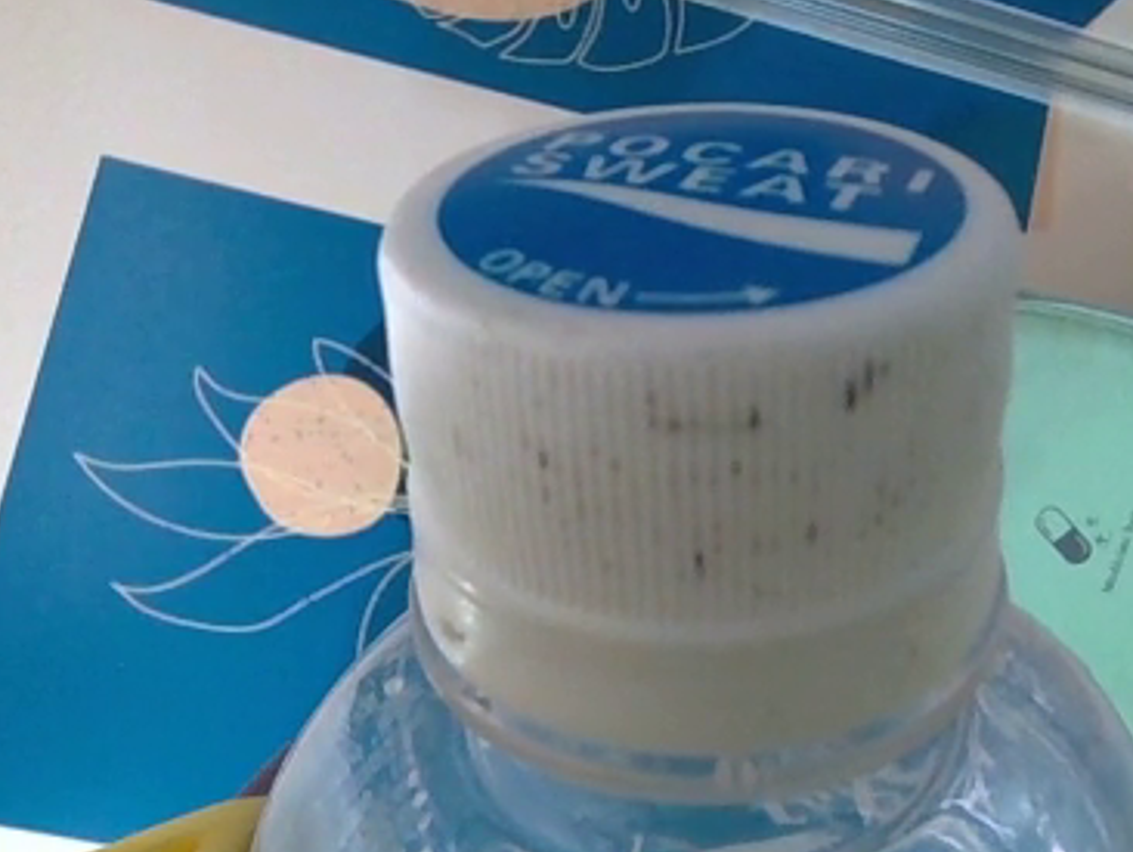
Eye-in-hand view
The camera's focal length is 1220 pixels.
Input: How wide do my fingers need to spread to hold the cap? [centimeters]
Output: 3.6 centimetres
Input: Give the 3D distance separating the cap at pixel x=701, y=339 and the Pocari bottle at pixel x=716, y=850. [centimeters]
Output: 3.1 centimetres
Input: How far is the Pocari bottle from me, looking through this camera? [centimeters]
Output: 7.2 centimetres
